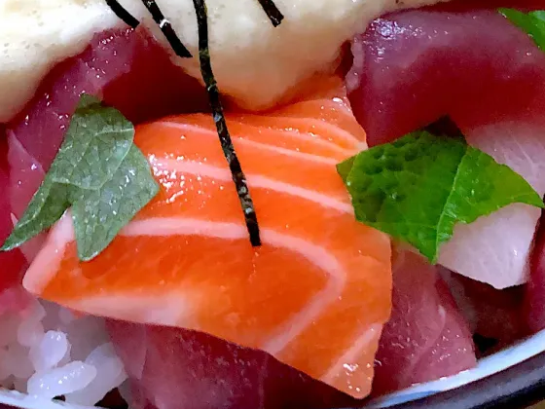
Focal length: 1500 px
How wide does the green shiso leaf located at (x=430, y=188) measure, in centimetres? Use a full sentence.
The physical width of the green shiso leaf located at (x=430, y=188) comes out to 2.0 centimetres.
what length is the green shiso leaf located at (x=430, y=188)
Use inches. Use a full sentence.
At full length, the green shiso leaf located at (x=430, y=188) measures close to 1.2 inches.
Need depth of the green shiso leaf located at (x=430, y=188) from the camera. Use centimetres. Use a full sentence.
The distance from the camera to the green shiso leaf located at (x=430, y=188) is 24.1 centimetres.
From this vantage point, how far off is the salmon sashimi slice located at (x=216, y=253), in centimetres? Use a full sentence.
The salmon sashimi slice located at (x=216, y=253) appears at a camera distance of 23.4 centimetres.
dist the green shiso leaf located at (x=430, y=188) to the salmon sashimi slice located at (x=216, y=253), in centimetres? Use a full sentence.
The green shiso leaf located at (x=430, y=188) and the salmon sashimi slice located at (x=216, y=253) are 3.6 centimetres apart.
